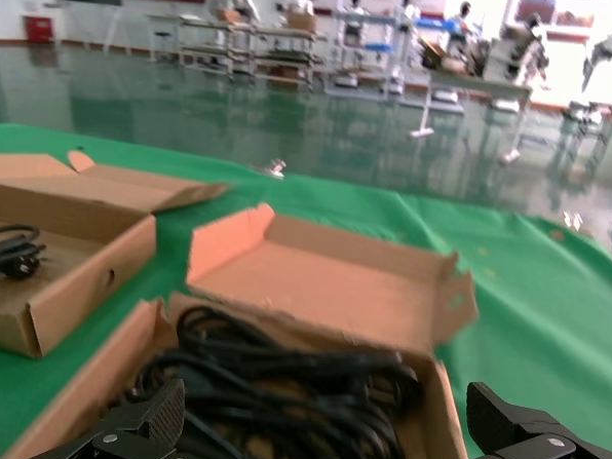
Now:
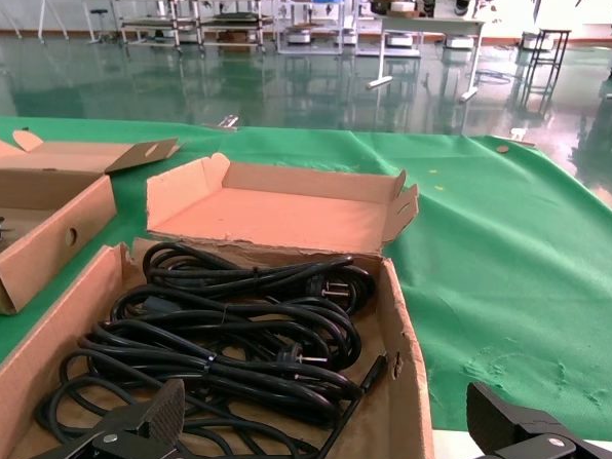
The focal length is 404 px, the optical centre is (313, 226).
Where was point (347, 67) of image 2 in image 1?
[390, 114]
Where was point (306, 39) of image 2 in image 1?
[353, 83]
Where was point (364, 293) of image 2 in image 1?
[409, 396]
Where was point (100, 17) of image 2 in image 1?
[162, 40]
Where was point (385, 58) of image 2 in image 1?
[429, 110]
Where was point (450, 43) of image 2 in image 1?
[495, 103]
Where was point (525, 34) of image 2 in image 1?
[572, 104]
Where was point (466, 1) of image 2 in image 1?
[517, 67]
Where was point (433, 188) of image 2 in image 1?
[483, 272]
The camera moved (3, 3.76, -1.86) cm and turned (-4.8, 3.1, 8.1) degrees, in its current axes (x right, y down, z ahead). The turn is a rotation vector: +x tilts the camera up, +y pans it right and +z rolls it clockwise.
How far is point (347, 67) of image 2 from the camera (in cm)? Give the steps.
Match in image 1: (390, 114)
Lens distortion: small
Corrected for the turn = (390, 114) rotated by (4.8, -3.1, -8.1) degrees = (350, 69)
Disparity in x = 350 - 347 = 3 px, too small to triangulate
Estimated depth ≈ 407.0 cm
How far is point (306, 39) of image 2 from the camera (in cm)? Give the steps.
Match in image 1: (353, 83)
Lens distortion: small
Corrected for the turn = (353, 83) rotated by (4.8, -3.1, -8.1) degrees = (308, 41)
Disparity in x = 308 - 306 = 2 px, too small to triangulate
Estimated depth ≈ 476.5 cm
